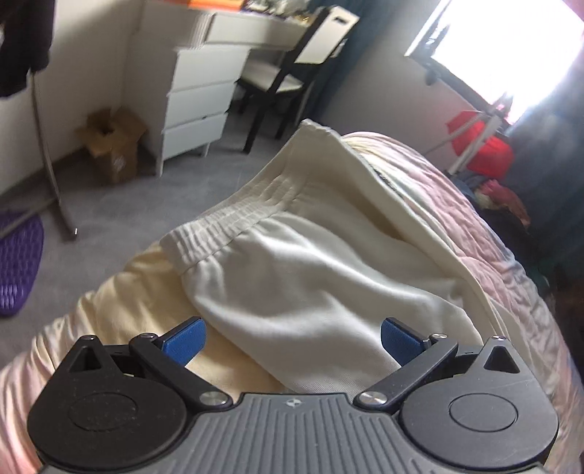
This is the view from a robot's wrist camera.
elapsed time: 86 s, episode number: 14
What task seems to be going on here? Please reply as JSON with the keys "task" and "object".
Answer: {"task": "handling or folding fabric", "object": "pale grey garment or cloth"}
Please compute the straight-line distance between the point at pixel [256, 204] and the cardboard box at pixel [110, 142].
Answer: 92.7cm
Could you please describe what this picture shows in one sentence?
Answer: A black gripper with blue parts is held over a pale grey garment or cloth lying on a light, patterned fabric surface, with white drawers, a chair and a cardboard box in the background.
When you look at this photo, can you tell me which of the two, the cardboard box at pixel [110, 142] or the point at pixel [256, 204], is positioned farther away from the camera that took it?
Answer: the cardboard box
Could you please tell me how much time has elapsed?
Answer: The elapsed time is 86 seconds.
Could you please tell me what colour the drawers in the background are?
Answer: White
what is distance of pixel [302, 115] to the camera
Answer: 179.3cm
